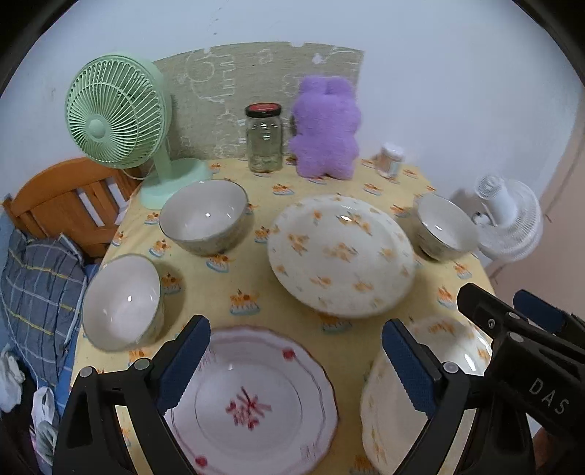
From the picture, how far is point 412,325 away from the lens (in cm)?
22.2

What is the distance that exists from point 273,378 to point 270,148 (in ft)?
1.27

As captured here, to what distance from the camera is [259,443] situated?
0.551 ft

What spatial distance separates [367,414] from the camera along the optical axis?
0.16 meters

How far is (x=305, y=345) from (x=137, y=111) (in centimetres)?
37.0

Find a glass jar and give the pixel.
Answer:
(263, 137)

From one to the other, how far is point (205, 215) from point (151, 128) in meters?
0.16

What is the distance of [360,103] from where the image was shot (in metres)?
0.41

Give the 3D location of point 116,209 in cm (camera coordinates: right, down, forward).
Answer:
(-56.7, -14.6, 53.8)

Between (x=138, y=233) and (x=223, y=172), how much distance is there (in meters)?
0.22

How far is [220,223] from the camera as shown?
1.071 feet

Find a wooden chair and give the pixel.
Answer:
(69,204)

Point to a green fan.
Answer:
(121, 113)

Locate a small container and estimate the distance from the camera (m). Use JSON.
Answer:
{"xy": [390, 158], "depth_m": 0.430}

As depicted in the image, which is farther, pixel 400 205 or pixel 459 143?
pixel 459 143

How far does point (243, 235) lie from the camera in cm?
34.2

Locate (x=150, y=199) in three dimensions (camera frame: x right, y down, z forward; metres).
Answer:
(-0.292, -0.112, 0.377)

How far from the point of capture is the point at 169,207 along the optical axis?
28.3 centimetres

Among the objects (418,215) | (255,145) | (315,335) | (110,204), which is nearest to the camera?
(315,335)

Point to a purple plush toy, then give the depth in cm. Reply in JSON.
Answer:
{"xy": [325, 128], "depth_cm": 36.9}

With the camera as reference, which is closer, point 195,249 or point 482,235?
point 195,249

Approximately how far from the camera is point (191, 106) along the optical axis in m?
0.38
